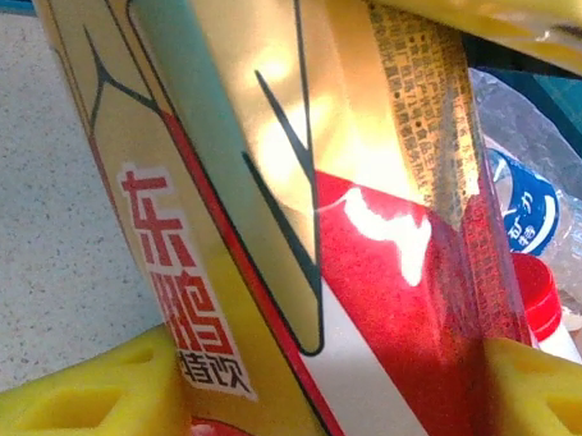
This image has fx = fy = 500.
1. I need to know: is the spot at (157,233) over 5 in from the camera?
no
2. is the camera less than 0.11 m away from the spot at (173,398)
yes
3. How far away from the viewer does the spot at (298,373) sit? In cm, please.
7.3 cm, roughly.
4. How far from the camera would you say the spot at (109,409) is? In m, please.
Somewhere near 0.074 m.
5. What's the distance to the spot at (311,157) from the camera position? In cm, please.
Close to 6.3 cm.
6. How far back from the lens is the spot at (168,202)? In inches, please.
Looks like 2.7 in.
